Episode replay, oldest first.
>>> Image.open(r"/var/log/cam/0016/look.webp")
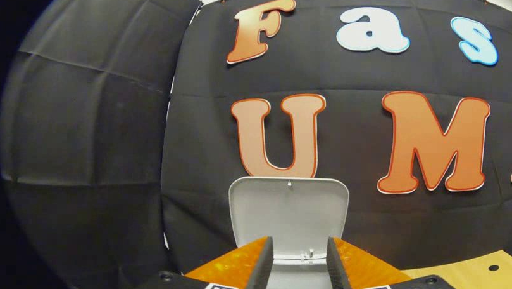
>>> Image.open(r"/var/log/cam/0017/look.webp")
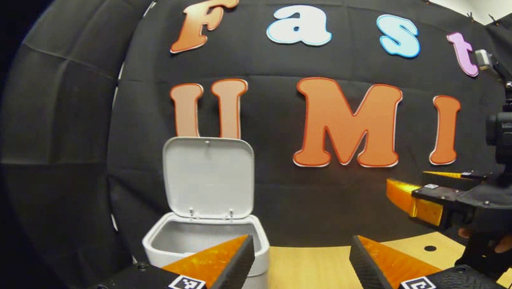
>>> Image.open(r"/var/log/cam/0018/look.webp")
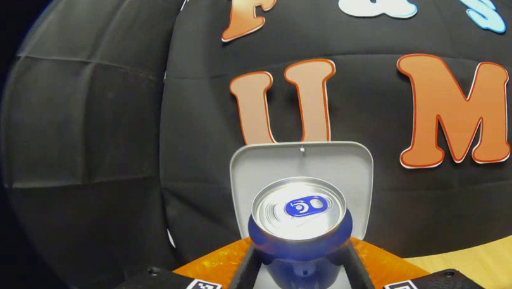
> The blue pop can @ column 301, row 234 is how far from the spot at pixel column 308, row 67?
about 48.3cm
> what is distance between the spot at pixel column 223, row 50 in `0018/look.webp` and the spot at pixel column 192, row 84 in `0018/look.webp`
about 16.8cm
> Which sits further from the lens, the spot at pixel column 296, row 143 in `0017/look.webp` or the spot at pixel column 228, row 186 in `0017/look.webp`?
the spot at pixel column 296, row 143 in `0017/look.webp`
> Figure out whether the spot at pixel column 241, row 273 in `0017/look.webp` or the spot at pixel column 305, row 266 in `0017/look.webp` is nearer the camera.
the spot at pixel column 241, row 273 in `0017/look.webp`
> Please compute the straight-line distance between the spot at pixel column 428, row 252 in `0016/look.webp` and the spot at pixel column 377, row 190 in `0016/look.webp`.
about 37.5cm
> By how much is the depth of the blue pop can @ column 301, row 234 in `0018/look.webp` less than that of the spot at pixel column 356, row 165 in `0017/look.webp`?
52.7cm
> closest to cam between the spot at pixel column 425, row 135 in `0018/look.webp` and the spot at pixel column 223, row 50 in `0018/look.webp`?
the spot at pixel column 425, row 135 in `0018/look.webp`
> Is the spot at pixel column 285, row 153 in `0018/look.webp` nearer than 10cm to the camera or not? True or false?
false
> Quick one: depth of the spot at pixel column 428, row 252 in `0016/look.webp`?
about 41.2cm
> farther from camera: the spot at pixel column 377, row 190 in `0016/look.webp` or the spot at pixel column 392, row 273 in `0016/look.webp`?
the spot at pixel column 377, row 190 in `0016/look.webp`
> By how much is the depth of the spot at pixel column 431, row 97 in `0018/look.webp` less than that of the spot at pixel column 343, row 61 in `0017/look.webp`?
26.0cm
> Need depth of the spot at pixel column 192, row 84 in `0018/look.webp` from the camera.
about 66.6cm
